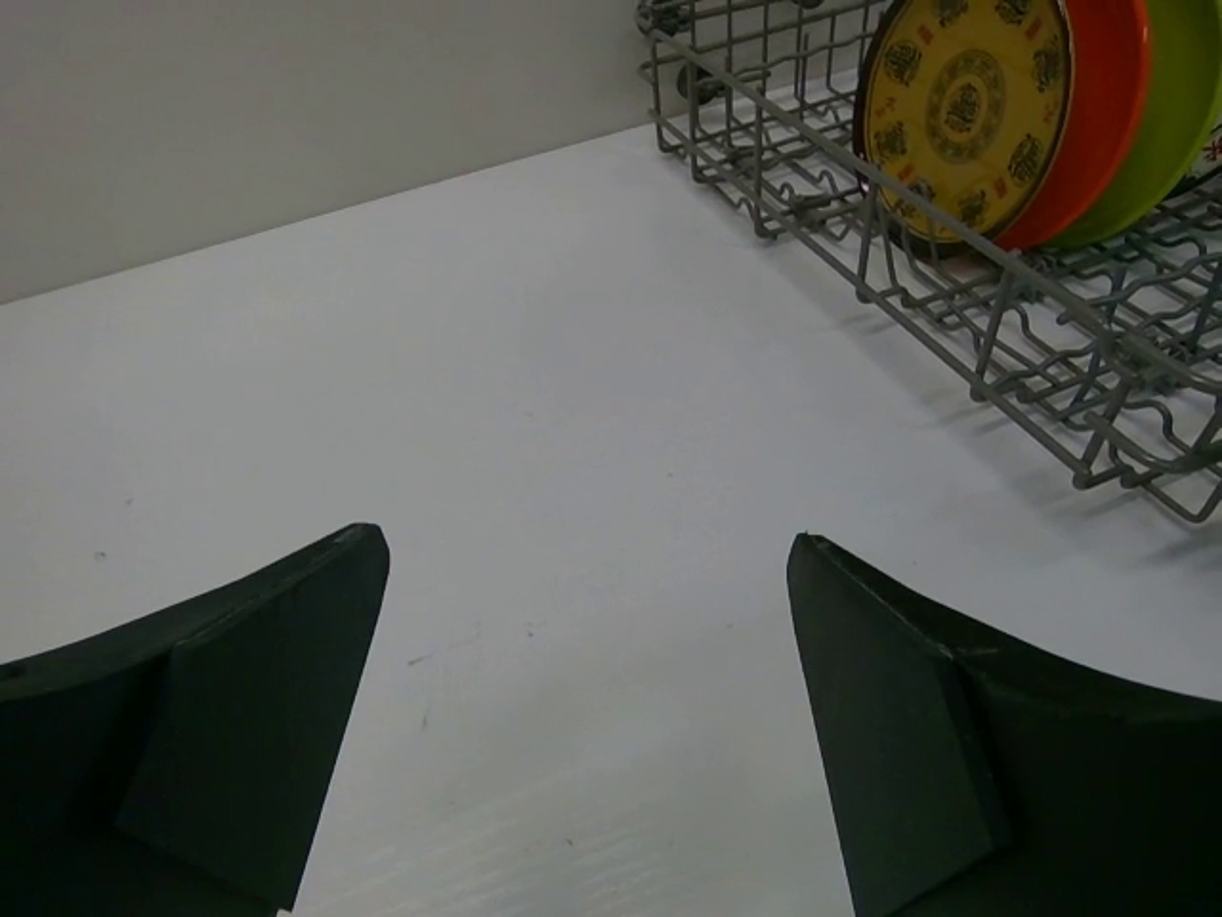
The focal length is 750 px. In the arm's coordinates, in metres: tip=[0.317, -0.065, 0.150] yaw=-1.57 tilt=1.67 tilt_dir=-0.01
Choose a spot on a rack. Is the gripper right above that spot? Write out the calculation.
Rack: pixel (1087, 392)
Spot straight below the gripper: (640, 810)
Offset right in the picture ≈ 0.211 m
Offset up in the picture ≈ 0.175 m
Picture right, in the arm's axes = (cos(yaw), sin(yaw)) = (cos(-1.57), sin(-1.57)) = (0.001, -1.000)
Picture up, in the arm's axes = (-sin(yaw), cos(yaw)) = (1.000, 0.001)
Move = offset right × picture right + offset up × picture up = 0.211 × (0.001, -1.000) + 0.175 × (1.000, 0.001) = (0.175, -0.211) m
New position = tip + move = (0.317, -0.065) + (0.175, -0.211) = (0.492, -0.276) m
Distance to move = √(0.175² + (-0.211)²) = 0.274 m
Lined up (within 0.02 m)? 0.274 ≥ 0.02, so no
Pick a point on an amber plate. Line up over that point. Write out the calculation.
Amber plate: pixel (965, 111)
Spot straight below the gripper: (640, 810)
Offset right in the picture ≈ 0.187 m
Offset up in the picture ≈ 0.321 m
Picture right, in the arm's axes = (cos(yaw), sin(yaw)) = (cos(-1.57), sin(-1.57)) = (0.001, -1.000)
Picture up, in the arm's axes = (-sin(yaw), cos(yaw)) = (1.000, 0.001)
Move = offset right × picture right + offset up × picture up = 0.187 × (0.001, -1.000) + 0.321 × (1.000, 0.001) = (0.321, -0.187) m
New position = tip + move = (0.317, -0.065) + (0.321, -0.187) = (0.638, -0.252) m
Distance to move = √(0.321² + (-0.187)²) = 0.371 m
Lined up already (within 0.02 m)? 0.371 ≥ 0.02, so no
